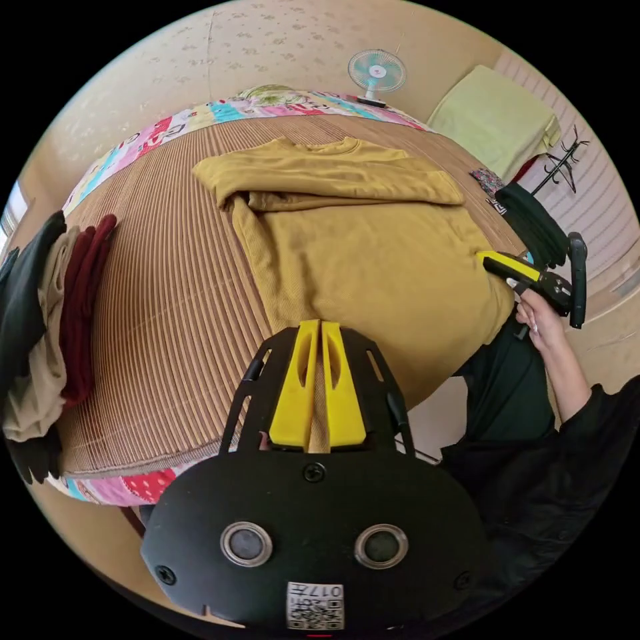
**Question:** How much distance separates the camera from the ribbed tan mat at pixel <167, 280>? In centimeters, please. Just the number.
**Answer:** 17.1

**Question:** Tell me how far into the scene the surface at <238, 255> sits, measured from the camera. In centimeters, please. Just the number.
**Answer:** 19.0

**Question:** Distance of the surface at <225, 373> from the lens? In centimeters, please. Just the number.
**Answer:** 15.0

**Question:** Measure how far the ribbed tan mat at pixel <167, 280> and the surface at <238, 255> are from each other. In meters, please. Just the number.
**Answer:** 0.093

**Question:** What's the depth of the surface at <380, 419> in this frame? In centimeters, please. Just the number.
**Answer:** 6.7

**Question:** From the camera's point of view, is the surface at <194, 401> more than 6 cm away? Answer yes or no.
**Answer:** Yes

